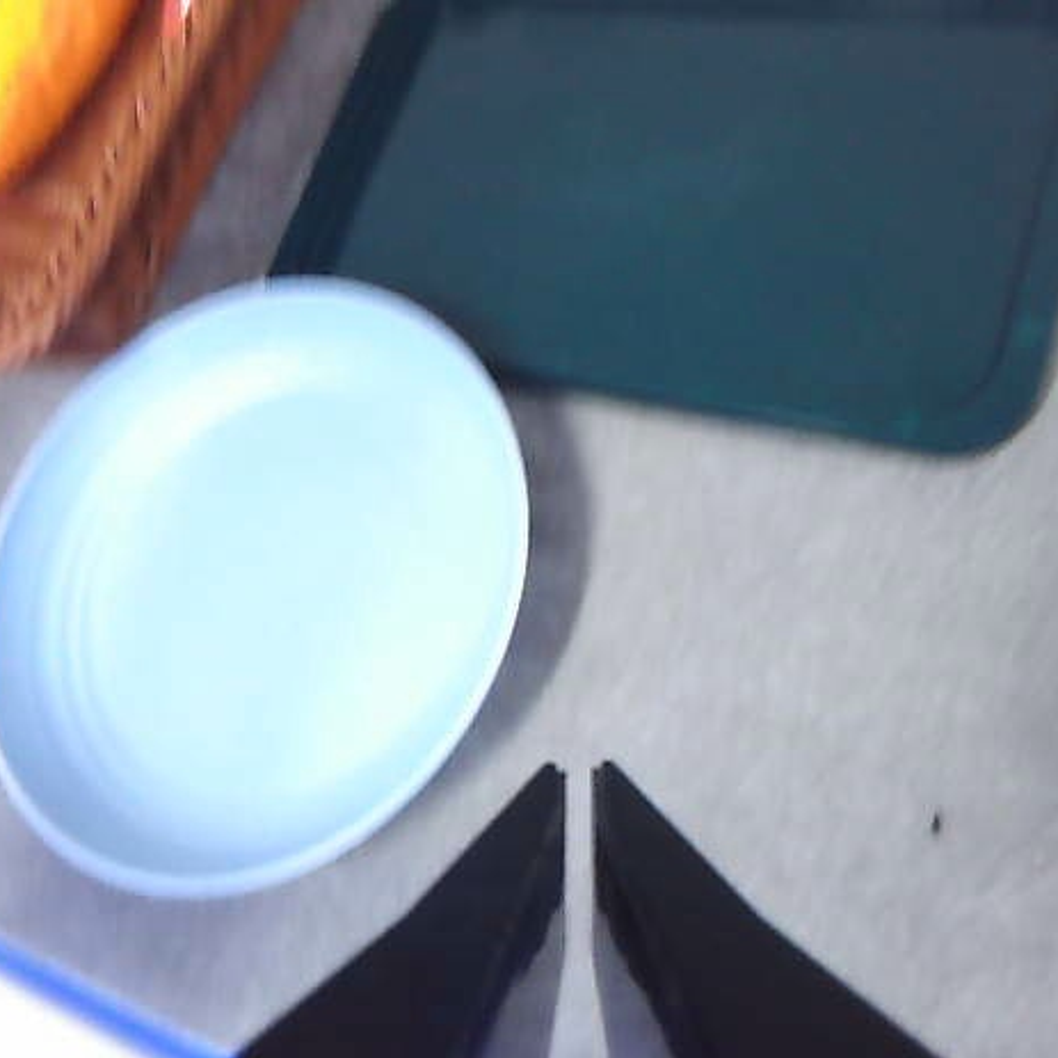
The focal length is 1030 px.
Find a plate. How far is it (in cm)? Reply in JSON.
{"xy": [247, 583], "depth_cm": 34.9}
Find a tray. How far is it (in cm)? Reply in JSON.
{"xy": [739, 206], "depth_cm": 33.0}
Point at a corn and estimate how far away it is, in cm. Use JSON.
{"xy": [19, 78], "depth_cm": 39.6}
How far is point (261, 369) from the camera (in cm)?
37.3
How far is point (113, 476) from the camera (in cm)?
37.8
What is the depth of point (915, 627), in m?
0.278
